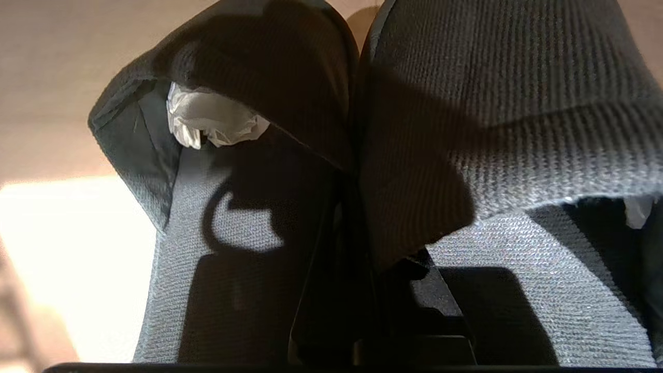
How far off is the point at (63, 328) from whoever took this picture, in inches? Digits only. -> 16.4
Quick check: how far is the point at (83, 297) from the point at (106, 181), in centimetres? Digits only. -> 15.1
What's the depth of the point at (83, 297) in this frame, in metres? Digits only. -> 0.410
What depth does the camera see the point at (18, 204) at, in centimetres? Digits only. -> 38.4
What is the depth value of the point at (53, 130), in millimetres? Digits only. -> 370
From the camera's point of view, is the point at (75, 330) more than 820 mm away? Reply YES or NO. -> NO.
